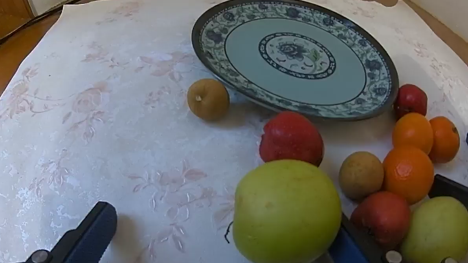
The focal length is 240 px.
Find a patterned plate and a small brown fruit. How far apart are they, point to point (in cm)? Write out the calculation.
Patterned plate: pixel (292, 55), depth ≈ 18.7 cm
Small brown fruit: pixel (207, 95), depth ≈ 13.6 cm
Gap in the image plane ≈ 8.2 cm
Depth gap = 18.7 - 13.6 = 5.1 cm
Distance = √(gap in the image plane² + depth gap²) = √(8.2² + 5.1²) = 9.7 cm
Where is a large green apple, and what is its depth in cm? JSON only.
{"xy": [288, 212], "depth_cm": 7.8}
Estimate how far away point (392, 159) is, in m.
0.10
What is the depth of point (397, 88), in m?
0.15
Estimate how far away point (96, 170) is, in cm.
12.9
